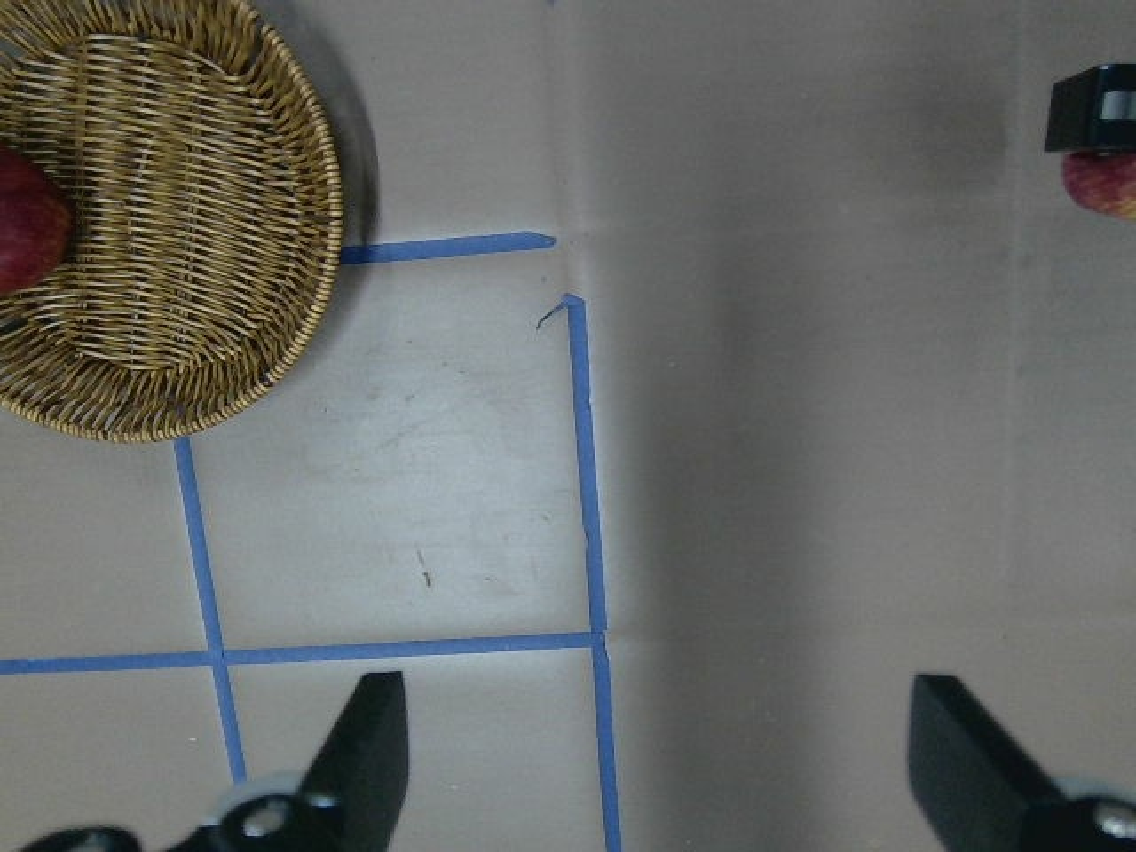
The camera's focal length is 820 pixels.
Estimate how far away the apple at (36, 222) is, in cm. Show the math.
Real size ≈ 6.0 cm
Opposite edges: (36, 165), (36, 283)
Size in the image = 283 − 165 = 118 px
Depth = focal length × real size ÷ size in the image = 820 × 6.0 ÷ 118 = 41.7 cm
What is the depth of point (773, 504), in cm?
47.7
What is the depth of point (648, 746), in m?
0.510
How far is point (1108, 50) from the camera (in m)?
0.423
